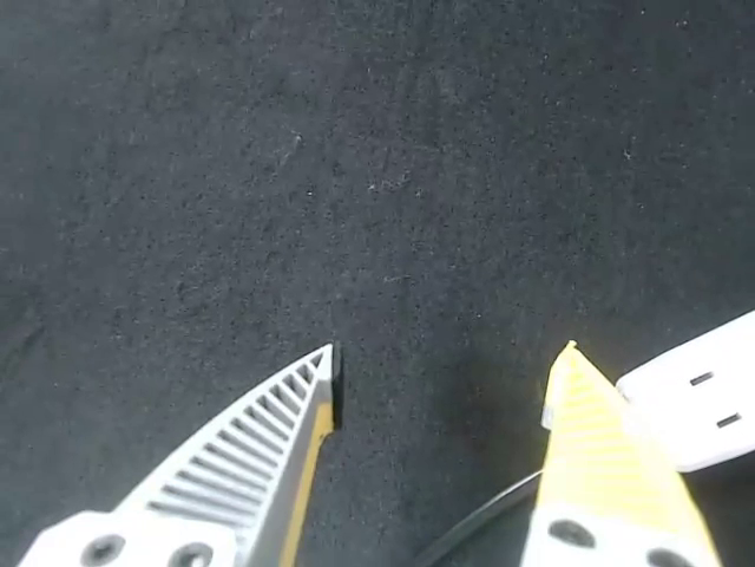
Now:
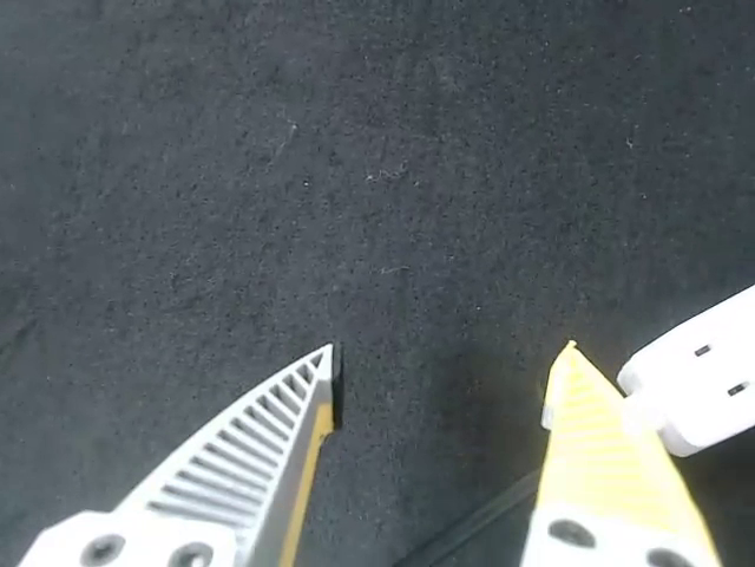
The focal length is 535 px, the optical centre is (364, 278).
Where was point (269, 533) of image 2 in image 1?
on the gripper
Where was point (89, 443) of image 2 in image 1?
[95, 449]
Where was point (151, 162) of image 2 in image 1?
[158, 172]
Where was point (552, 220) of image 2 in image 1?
[551, 229]
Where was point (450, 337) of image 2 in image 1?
[451, 344]
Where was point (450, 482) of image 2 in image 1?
[451, 488]
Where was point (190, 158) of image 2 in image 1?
[196, 168]
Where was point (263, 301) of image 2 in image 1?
[267, 309]
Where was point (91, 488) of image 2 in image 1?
[97, 493]
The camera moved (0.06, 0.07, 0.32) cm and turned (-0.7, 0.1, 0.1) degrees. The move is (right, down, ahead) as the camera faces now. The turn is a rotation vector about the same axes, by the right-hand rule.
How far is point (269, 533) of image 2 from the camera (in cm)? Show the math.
Same point in image 1: it moves with the camera, so can't triangulate
Estimated depth ≈ 8.2 cm
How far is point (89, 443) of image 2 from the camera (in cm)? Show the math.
Same point in image 1: (95, 449)
Lens distortion: small
With the camera's turn undone = (95, 449) rotated by (0.7, -0.1, -0.1) degrees = (95, 442)
Disparity in x = 95 − 89 = 6 px, too small to triangulate
Estimated depth ≈ 17.9 cm
